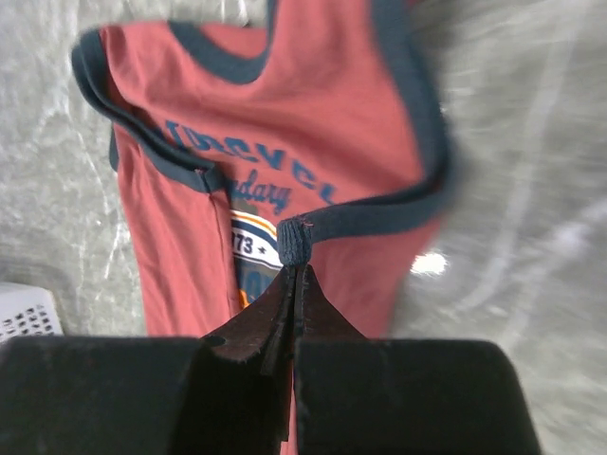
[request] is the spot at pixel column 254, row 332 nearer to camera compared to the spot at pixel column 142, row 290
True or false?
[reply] True
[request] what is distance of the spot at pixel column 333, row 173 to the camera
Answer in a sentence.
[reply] Along the camera's viewing axis, the spot at pixel column 333, row 173 is 8.9 inches out.
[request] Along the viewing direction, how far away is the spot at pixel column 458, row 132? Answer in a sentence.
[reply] In camera coordinates, the spot at pixel column 458, row 132 has a depth of 7.8 inches.
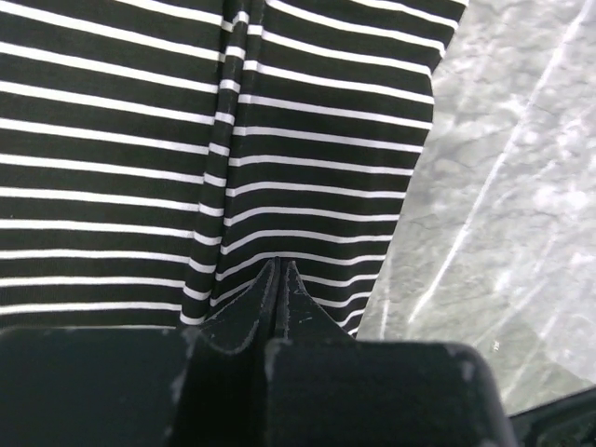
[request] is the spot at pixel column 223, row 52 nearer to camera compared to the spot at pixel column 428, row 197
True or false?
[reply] True
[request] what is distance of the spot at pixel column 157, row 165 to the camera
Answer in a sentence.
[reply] Along the camera's viewing axis, the spot at pixel column 157, row 165 is 5.0 inches out.
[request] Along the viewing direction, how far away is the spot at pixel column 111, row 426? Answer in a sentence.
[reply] In camera coordinates, the spot at pixel column 111, row 426 has a depth of 1.1 inches.
